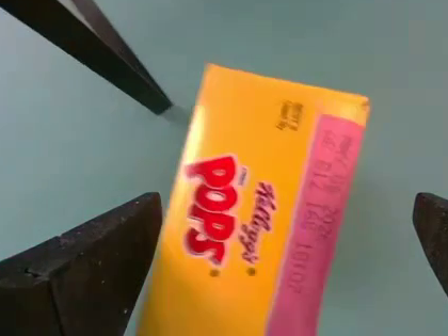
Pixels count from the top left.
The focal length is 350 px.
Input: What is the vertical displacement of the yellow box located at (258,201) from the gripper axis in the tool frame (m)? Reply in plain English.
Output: I'd say 0.017 m up.
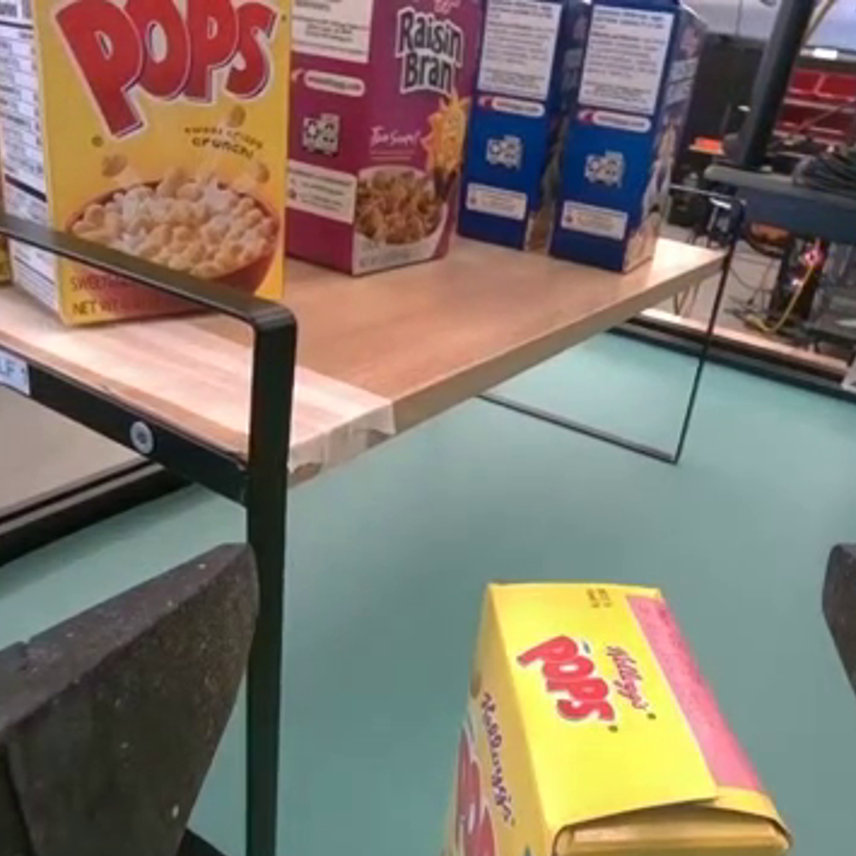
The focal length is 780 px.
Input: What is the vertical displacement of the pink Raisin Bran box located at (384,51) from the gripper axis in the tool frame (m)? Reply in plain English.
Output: I'd say 0.093 m up.
